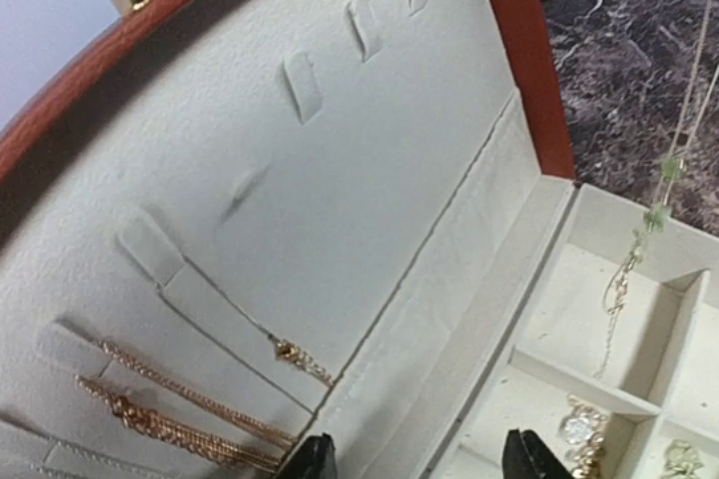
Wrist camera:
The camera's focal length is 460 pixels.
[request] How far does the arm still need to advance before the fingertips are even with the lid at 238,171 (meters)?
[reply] 0.028 m.
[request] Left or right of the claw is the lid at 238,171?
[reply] Left.
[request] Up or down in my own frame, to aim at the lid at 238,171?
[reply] Up.
